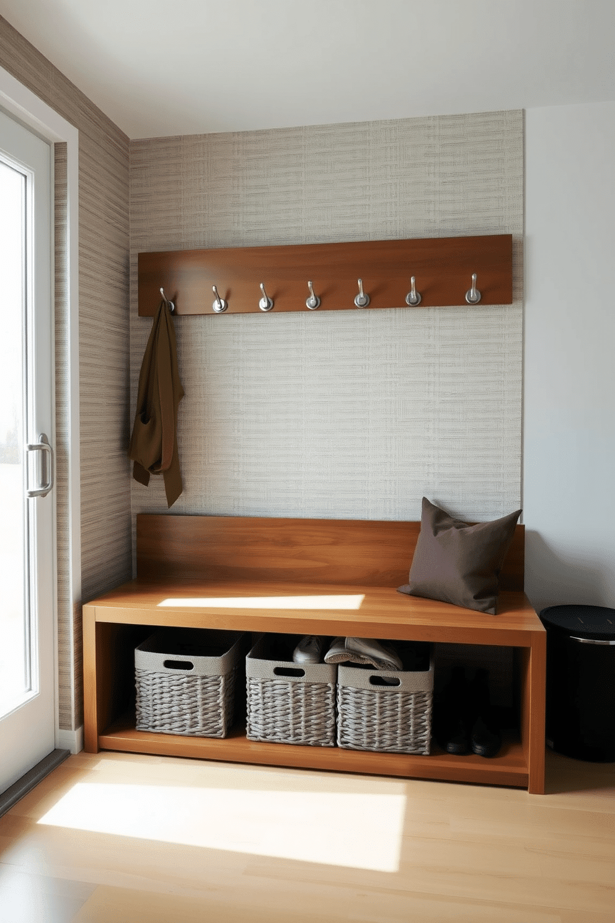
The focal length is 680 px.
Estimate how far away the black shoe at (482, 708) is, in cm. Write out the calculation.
Edge pixels: (486, 670), (485, 757)
Actual size across the view ≈ 30.5 cm
Size in pixels = √((486 − 485)² + (757 − 670)²) = 87 px
Depth = focal length × actual size ÷ size in pixels = 680 × 30.5 ÷ 87 = 238.4 cm
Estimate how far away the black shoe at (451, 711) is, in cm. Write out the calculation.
Edge pixels: (454, 667), (452, 754)
Actual size across the view ≈ 31.3 cm
Size in pixels = √((454 − 452)² + (754 − 667)²) = 87 px
Depth = focal length × actual size ÷ size in pixels = 680 × 31.3 ÷ 87 = 244.6 cm
